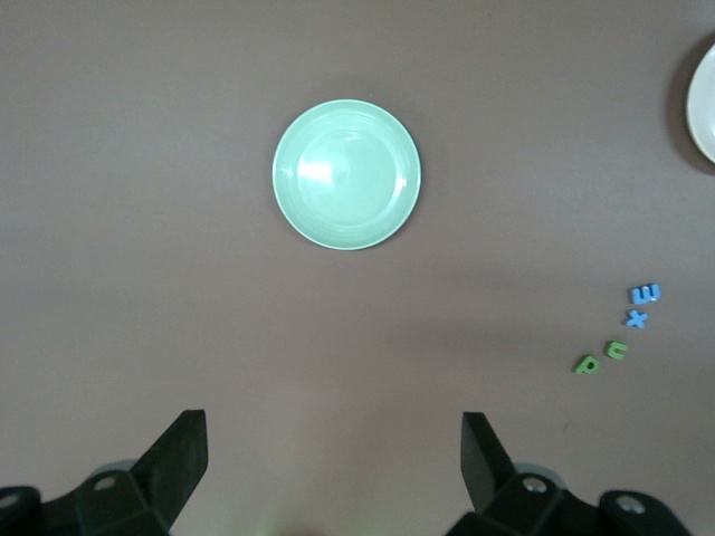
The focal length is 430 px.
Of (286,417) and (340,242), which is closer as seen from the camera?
(340,242)

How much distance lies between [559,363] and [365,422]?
305 millimetres

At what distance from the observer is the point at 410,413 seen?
0.661m

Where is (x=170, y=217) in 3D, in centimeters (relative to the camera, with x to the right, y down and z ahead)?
(-27.5, -8.0, 62.2)

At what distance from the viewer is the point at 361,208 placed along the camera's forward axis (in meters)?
0.612

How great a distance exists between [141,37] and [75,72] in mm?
105

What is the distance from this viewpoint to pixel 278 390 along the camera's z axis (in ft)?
2.161

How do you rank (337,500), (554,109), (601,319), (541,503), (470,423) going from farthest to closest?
(337,500)
(601,319)
(554,109)
(470,423)
(541,503)

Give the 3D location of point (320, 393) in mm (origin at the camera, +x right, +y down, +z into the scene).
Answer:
(-62, 184, 659)

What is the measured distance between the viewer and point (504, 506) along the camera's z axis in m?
0.096

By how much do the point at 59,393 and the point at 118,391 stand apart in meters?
0.094

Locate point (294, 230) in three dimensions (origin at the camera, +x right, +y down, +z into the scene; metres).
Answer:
(-0.096, -0.061, 0.622)

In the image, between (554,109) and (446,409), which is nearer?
(554,109)

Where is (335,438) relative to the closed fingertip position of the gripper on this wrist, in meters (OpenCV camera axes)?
(-0.029, 0.194, 0.505)

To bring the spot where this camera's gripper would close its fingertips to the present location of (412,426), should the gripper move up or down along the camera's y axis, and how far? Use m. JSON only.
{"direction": "down", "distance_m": 0.173}

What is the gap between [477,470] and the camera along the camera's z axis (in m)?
0.128

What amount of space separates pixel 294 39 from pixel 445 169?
0.271 meters

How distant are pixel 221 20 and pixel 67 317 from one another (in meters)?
0.486

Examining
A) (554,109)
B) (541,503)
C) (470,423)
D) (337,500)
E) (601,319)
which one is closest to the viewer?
(541,503)

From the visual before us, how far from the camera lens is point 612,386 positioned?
0.650 m

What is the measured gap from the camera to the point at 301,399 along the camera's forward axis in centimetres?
66.0

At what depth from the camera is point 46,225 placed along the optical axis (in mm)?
626

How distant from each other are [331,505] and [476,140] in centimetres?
59.9

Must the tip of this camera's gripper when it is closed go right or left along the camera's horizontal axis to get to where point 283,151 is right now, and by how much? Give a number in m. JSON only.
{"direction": "left", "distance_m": 0.095}

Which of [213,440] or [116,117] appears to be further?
[213,440]

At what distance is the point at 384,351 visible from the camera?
647 millimetres

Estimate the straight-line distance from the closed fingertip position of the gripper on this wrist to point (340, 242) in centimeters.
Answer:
45.4
